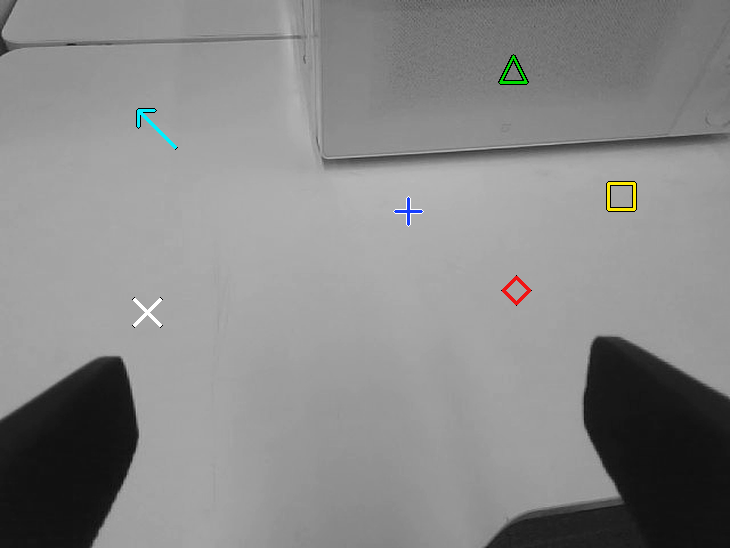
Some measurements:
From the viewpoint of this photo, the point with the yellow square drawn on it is 520 mm away.
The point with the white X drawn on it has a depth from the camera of 423 mm.
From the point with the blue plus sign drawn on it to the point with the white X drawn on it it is 230 mm.
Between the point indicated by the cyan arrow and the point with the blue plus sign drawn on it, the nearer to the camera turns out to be the point with the blue plus sign drawn on it.
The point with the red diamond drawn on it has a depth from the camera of 448 mm.
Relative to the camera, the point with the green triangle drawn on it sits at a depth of 473 mm.
